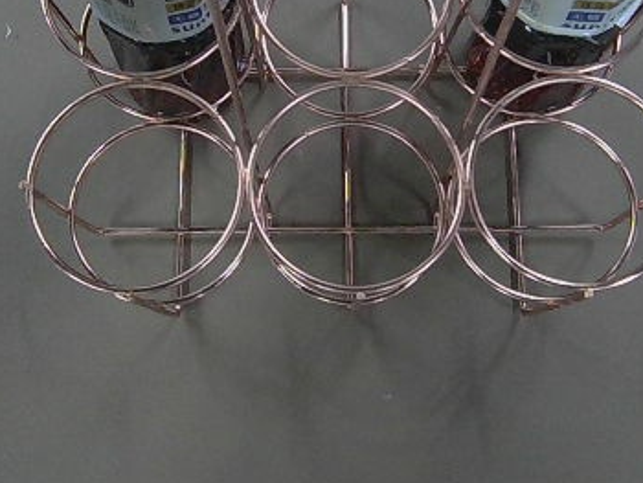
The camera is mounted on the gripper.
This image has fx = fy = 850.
If I drew a straight line from the spot at column 68, row 247 to the spot at column 515, row 19, how long would it be, in mm?
=> 254 millimetres
depth check: the spot at column 239, row 197 beyond the spot at column 515, row 19? Return a boolean.
=> True
Work out how far the spot at column 239, row 197 is from the spot at column 337, row 4. Answer in mm.
=> 124 millimetres
In this picture, how far from the camera is the spot at column 245, row 480, in mm?
=> 431 millimetres
Checking: how far is the spot at column 68, row 247 from my camera right now, in mm?
=> 450 millimetres
